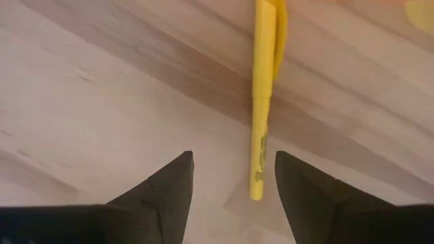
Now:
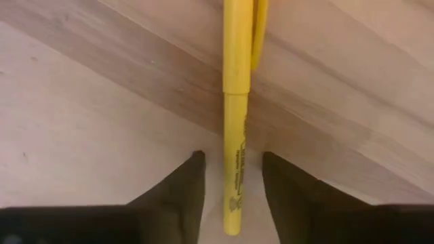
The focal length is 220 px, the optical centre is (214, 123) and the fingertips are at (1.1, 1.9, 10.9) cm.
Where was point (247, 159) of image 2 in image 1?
[268, 143]
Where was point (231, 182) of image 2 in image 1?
[257, 158]
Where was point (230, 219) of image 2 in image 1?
[256, 187]
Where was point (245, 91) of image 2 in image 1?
[268, 95]
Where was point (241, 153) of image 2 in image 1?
[265, 138]
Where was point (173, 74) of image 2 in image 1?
[216, 82]
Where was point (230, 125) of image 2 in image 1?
[257, 119]
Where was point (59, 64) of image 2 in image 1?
[134, 75]
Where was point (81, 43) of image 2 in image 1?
[151, 61]
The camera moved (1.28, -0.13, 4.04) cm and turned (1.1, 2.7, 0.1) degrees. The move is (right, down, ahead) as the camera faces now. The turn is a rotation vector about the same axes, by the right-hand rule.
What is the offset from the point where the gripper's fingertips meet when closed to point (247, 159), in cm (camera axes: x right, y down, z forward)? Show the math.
Same point in image 1: (268, 143)
Lens distortion: small
With the camera's turn undone = (268, 143) rotated by (-1.1, -2.7, -0.1) degrees = (257, 147)
Disparity in y = 147 - 159 = -12 px
Pixels from centre = 147 - 123 = 24 px
Depth = (focal length * move down - pixels from centre * move ahead) / disparity = (220 * (-0.13) - 24 * 4.04) / (-12) = (-28.6 - 96.96) / (-12) = -125.56 / (-12) = 10.5 cm
Right of the camera = (x - centre x) * depth / focal length = (247 - 214) * 10.5 / 220 = 1.6 cm
Down from the camera = (y - centre y) * depth / focal length = (159 - 123) * 10.5 / 220 = 1.7 cm
Offset = (right, down, depth) - fingertips = (1.6, 1.7, 10.5) - (1.1, 1.9, 10.9) = (0.5, -0.2, -0.4) cm
Between the fingers? yes
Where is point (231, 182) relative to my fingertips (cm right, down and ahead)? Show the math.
Same point in image 1: (257, 158)
Lens distortion: small
With the camera's turn undone = (257, 158) rotated by (-1.1, -2.7, -0.1) degrees = (247, 162)
Disparity in y = 162 - 182 = -20 px
Pixels from centre = 162 - 123 = 39 px
Depth = (focal length * move down - pixels from centre * move ahead) / disparity = (220 * (-0.13) - 39 * 4.04) / (-20) = (-28.6 - 157.56) / (-20) = -186.16 / (-20) = 9.3 cm
Right of the camera = (x - centre x) * depth / focal length = (231 - 214) * 9.3 / 220 = 0.7 cm
Down from the camera = (y - centre y) * depth / focal length = (182 - 123) * 9.3 / 220 = 2.5 cm
Offset = (right, down, depth) - fingertips = (0.7, 2.5, 9.3) - (1.1, 1.9, 10.9) = (-0.4, 0.6, -1.6) cm
Between the fingers? yes
